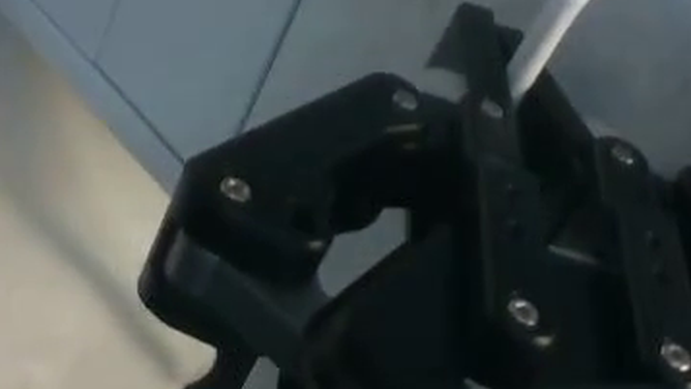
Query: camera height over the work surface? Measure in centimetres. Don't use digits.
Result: Thirty-seven centimetres
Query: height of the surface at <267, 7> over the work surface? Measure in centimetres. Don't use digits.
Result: Sixteen centimetres
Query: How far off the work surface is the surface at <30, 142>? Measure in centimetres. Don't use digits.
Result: Zero centimetres
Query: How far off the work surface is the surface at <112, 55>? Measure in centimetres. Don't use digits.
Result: Ten centimetres
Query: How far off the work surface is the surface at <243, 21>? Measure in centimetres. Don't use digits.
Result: Fifteen centimetres
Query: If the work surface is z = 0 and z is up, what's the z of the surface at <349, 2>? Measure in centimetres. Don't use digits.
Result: Eighteen centimetres
